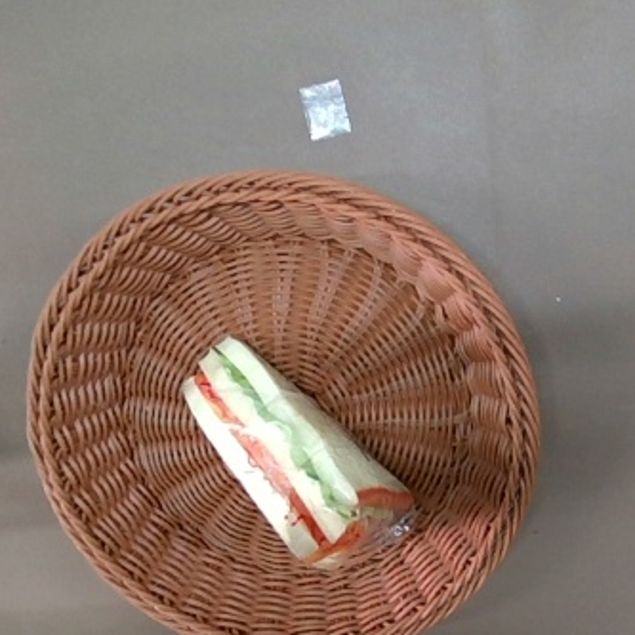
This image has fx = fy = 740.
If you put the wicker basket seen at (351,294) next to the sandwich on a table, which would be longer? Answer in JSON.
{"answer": "wicker basket"}
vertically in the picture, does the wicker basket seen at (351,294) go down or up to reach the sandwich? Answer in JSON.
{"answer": "down"}
